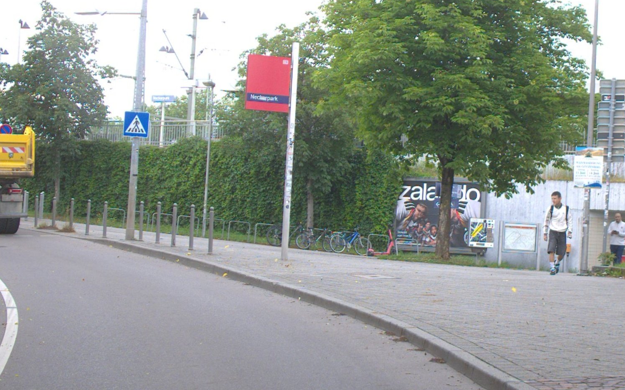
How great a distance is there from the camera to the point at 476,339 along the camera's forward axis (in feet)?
44.4

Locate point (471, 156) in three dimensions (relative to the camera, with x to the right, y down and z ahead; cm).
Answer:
(410, -98, 3703)

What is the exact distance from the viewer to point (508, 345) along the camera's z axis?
13.2m

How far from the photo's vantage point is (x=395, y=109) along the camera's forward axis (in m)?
36.0

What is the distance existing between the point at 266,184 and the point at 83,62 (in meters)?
10.5

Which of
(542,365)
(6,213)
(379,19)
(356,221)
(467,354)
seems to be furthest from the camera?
(356,221)

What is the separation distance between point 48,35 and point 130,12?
28.3m

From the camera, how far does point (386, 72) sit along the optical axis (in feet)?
118

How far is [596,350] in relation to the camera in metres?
12.8

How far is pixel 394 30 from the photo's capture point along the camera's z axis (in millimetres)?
35474

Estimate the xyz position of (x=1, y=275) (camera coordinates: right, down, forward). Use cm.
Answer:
(-466, 120, 2153)

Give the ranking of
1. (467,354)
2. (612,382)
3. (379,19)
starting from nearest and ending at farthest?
(612,382), (467,354), (379,19)

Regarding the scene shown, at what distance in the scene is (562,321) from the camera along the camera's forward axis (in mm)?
15489

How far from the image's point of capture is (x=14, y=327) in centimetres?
1477

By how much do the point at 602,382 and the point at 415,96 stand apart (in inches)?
1027

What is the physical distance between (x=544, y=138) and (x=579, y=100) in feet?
4.84

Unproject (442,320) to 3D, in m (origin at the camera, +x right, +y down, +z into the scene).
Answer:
(1.39, 1.33, 15.28)

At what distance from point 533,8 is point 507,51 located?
1365mm

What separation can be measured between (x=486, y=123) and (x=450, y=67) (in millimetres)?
1760

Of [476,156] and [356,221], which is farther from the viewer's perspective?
[356,221]

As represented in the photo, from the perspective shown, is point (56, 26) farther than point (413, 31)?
Yes

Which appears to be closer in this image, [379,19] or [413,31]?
[413,31]

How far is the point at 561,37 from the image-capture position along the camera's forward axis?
40.4 meters
